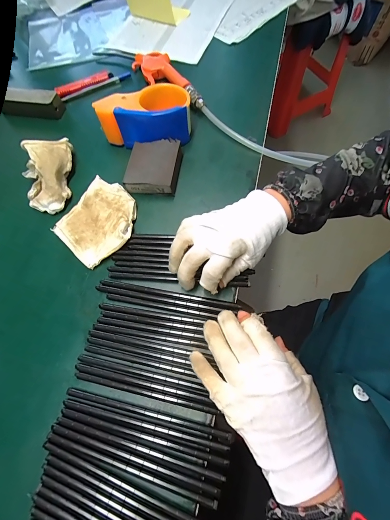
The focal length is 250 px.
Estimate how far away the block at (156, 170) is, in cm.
36.1
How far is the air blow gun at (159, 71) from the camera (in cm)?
43.2
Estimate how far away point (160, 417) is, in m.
0.245
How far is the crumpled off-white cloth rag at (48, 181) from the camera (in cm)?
36.4
